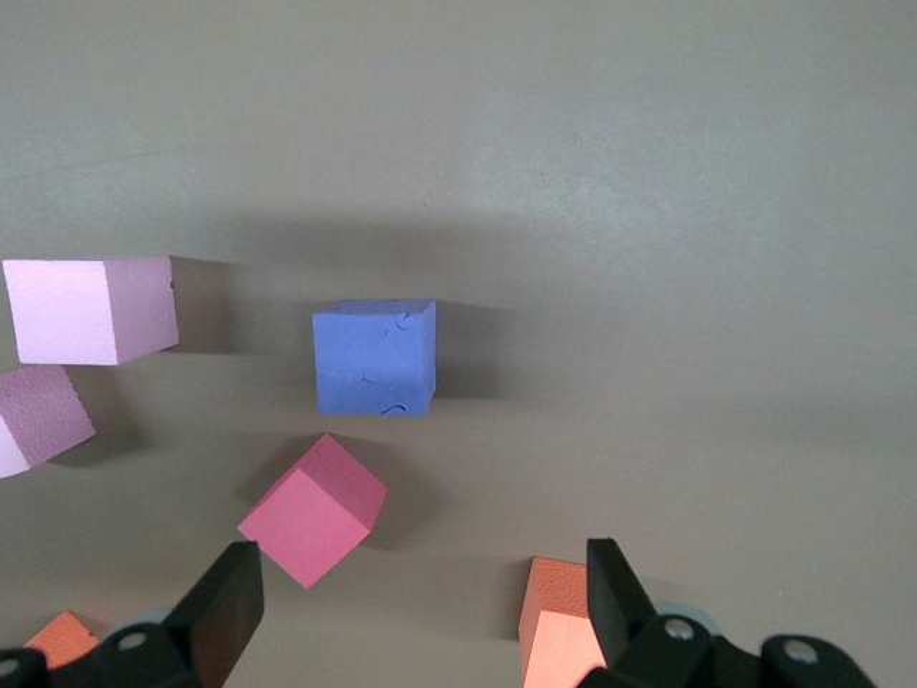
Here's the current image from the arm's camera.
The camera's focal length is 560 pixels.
**To help a person at the camera spot the purple-blue block at (374, 344), should I tell them it's left or right of the purple block at (43, 414)?**
right

**Claim one: the orange block at (562, 652) sits left of the purple-blue block at (374, 344). Claim two: the orange block at (562, 652) sits right of the purple-blue block at (374, 344). Which claim is true, the first claim or the second claim?**
the second claim

**Were the orange block at (562, 652) swapped with the pink block at (320, 509), would the orange block at (562, 652) move toward the left side of the frame?**
yes

**Scrolling through this picture from its lower end, which of the orange block at (562, 652) or the purple-blue block at (374, 344) do you come across first?**
the orange block

**In an image editor, if I drag the gripper horizontally until it overlaps the pink block at (320, 509), which direction, left or right, do I drag?**
left

**Reading the photo right to left like a line of Arabic text, do you come to the purple block at (43, 414) after or before the photo's centre?**
after

